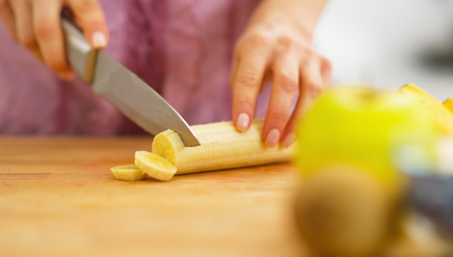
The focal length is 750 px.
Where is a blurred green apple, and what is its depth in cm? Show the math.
Location: (365, 133)
Edges: (298, 131), (436, 134)
Span in pixels = sqrt((436 - 298)^2 + (134 - 131)^2) = 138 px
Actual span: about 7.7 cm
Depth = focal length * actual span / span in pixels = 750 * 7.7 / 138 = 41.8 cm
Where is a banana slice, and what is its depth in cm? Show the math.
Location: (155, 165)
Edges: (135, 155), (174, 174)
Span in pixels = sqrt((174 - 135)^2 + (174 - 155)^2) = 43 px
Actual span: about 3.1 cm
Depth = focal length * actual span / span in pixels = 750 * 3.1 / 43 = 54.1 cm
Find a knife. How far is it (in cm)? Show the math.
Location: (122, 87)
Edges: (61, 25), (197, 145)
Span in pixels = sqrt((197 - 61)^2 + (145 - 25)^2) = 181 px
Actual span: about 14.8 cm
Depth = focal length * actual span / span in pixels = 750 * 14.8 / 181 = 61.3 cm
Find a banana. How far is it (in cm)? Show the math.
Location: (218, 148)
Edges: (152, 149), (293, 148)
Span in pixels = sqrt((293 - 152)^2 + (149 - 148)^2) = 141 px
Actual span: about 11.0 cm
Depth = focal length * actual span / span in pixels = 750 * 11.0 / 141 = 58.5 cm
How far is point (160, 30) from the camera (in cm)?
74.2
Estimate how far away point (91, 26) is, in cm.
63.7
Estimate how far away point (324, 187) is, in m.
0.379
